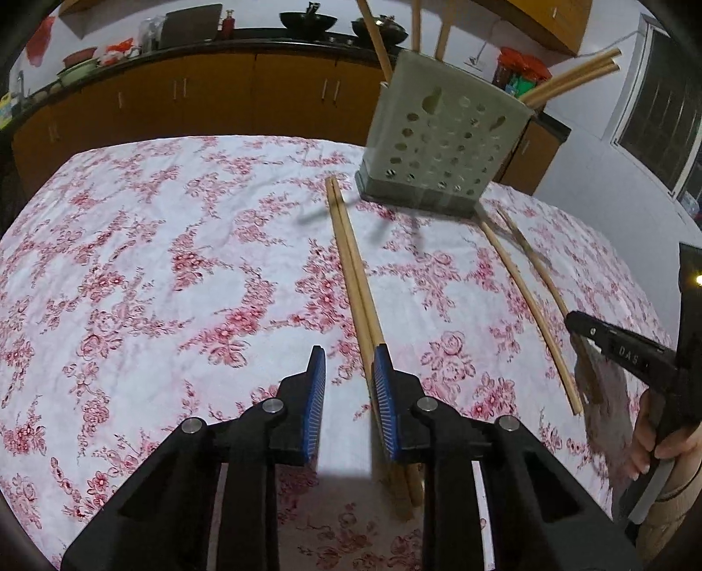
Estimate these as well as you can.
Query: Tell me the distance from the viewpoint to the surface at (164, 285). Report lengths in centimetres. Just the number.
Result: 14.1
Query: Tell me the distance from the viewpoint to the surface at (321, 107). Report lengths in centimetres. Just the number.
Result: 112.2
Query: Tell me the distance from the viewpoint to the surface at (518, 86). Report lengths in centimetres. Just the number.
Result: 125.9
Query: Tell me the distance from the viewpoint to the surface at (202, 216). Report lengths in centimetres. Just the number.
Result: 18.6
Query: Tell me the distance from the viewpoint to the surface at (568, 311). Report lengths in centimetres. Just the number.
Result: 21.8
Query: Tell me the distance from the viewpoint to the surface at (551, 162). Report lengths in centimetres. Just the number.
Result: 138.9
Query: Distance of the surface at (339, 290) from the lens? Report lengths in centimetres. Just the number.
Result: 17.0
